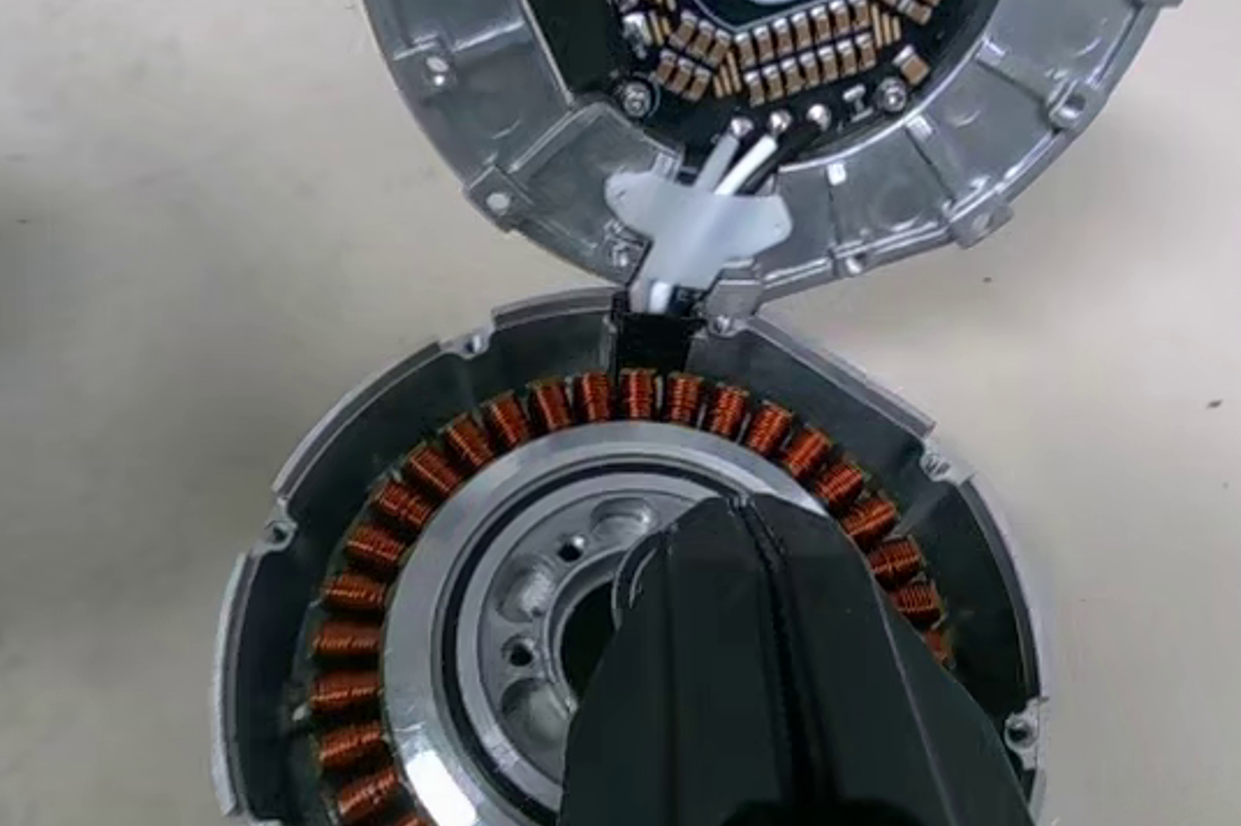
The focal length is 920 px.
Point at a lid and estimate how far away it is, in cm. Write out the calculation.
Position in the image: (584, 24)
Edges: (404, 91), (1110, 91)
Apparent size = 1110 - 404 = 706 px
Physical size ≈ 8.3 cm
Depth = focal length × physical size / apparent size = 920 × 8.3 / 706 = 10.8 cm
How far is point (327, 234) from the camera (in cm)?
15.6
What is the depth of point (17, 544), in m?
0.127
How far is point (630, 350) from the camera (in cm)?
12.4
